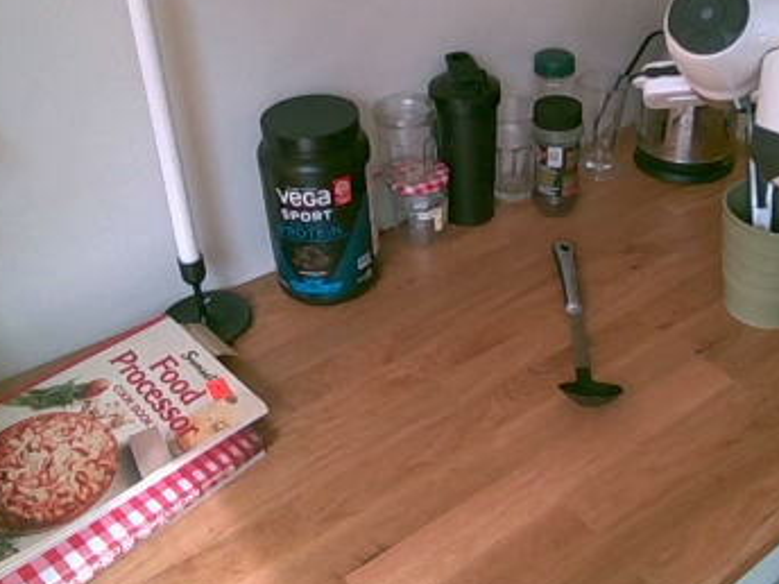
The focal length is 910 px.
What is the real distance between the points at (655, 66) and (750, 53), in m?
0.189
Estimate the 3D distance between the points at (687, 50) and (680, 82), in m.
0.177
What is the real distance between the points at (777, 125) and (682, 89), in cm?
18.8
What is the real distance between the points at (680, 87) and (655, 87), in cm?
2.5
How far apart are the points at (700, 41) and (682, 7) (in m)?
0.035
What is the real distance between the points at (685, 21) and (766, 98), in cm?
9.5
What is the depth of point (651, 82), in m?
0.934
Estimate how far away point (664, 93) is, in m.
0.933
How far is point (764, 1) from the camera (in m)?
0.736
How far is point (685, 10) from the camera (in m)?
0.753
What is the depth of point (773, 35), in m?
0.734
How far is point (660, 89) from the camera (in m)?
0.929
